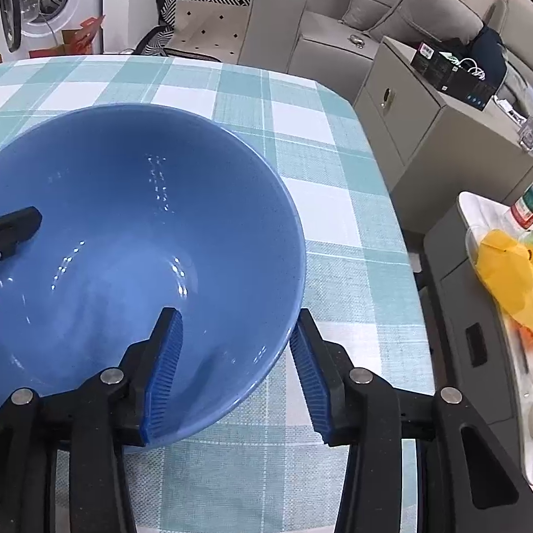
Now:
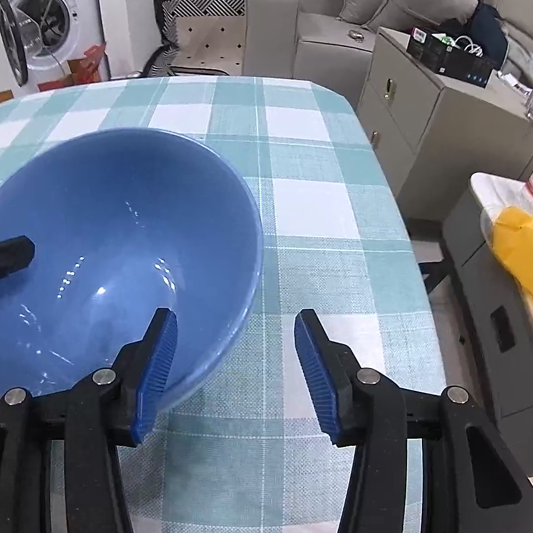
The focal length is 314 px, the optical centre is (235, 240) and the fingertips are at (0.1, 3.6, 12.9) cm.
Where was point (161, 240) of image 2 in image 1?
[166, 232]
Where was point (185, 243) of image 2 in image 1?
[194, 237]
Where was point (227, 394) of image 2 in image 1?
[229, 398]
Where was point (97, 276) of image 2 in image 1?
[94, 266]
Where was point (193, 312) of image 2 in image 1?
[199, 312]
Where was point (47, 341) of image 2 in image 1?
[40, 332]
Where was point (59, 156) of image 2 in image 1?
[68, 126]
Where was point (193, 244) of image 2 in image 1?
[203, 240]
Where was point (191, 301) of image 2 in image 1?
[198, 300]
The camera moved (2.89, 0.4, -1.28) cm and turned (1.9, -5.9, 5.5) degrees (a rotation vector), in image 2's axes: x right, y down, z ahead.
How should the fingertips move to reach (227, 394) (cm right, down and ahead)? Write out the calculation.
In image 1: (229, 398)
Lens distortion: large, but it has little effect on this depth
Corrected for the turn = (229, 398) rotated by (-1.9, 5.9, -5.5) degrees = (278, 411)
Parallax in x = 278 - 227 = 51 px
Pixels from centre = 278 - 235 = 43 px
Depth = (focal length * move right - pixels from centre * move ahead) / parallax = (314 * 2.89 - 43 * (-1.28)) / 51 = (907.46 - (-55.04)) / 51 = 962.5 / 51 = 18.9 cm
Right of the camera ~ -0.5 cm
Down from the camera ~ 10.1 cm
From the fingertips = (right, down, depth) - fingertips = (-0.5, 10.1, 18.9) - (0.1, 3.6, 12.9) = (-0.6, 6.5, 6.0) cm
Is that point where the fingertips would close? no
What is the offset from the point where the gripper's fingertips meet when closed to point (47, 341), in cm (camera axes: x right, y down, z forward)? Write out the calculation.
In image 1: (40, 332)
Lens distortion: too large to triangulate
Depth by eye ~ 15.3 cm
Right of the camera ~ -11.1 cm
Down from the camera ~ 5.9 cm
From the fingertips = (right, down, depth) - fingertips = (-11.1, 5.9, 15.3) - (0.1, 3.6, 12.9) = (-11.2, 2.3, 2.4) cm
Is that point where the fingertips would close? no
